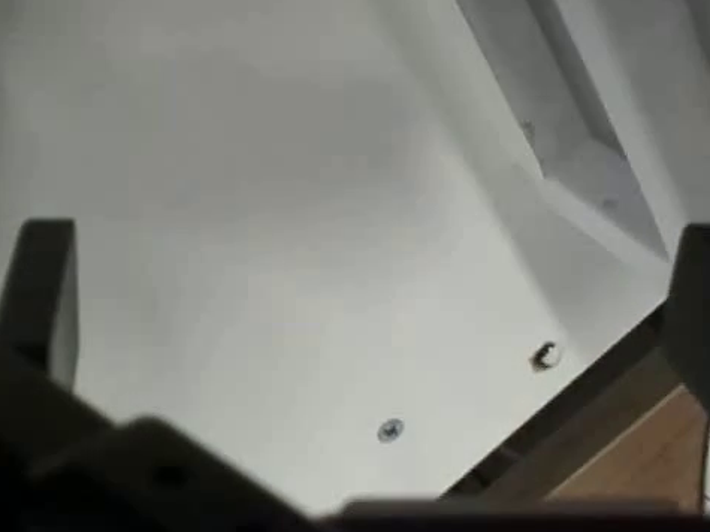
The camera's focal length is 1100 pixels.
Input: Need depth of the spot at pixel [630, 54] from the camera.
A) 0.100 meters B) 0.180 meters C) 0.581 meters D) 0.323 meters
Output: B) 0.180 meters
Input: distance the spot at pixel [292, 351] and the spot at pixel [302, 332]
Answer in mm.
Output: 6 millimeters
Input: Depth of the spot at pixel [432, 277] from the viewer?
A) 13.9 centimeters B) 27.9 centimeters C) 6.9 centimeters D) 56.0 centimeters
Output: B) 27.9 centimeters
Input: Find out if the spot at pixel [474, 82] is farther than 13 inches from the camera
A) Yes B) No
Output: B) No
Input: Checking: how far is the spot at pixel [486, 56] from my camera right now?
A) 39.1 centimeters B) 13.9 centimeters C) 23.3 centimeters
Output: C) 23.3 centimeters
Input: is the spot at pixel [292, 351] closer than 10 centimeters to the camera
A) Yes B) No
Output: B) No
